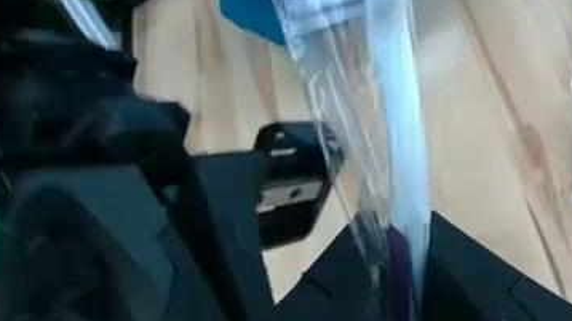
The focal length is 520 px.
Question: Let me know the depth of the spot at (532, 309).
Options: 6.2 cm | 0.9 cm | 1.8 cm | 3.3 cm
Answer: 6.2 cm

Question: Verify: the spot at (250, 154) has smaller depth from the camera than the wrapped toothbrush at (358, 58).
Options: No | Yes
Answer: No

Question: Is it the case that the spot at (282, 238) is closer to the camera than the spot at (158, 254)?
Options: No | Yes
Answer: No

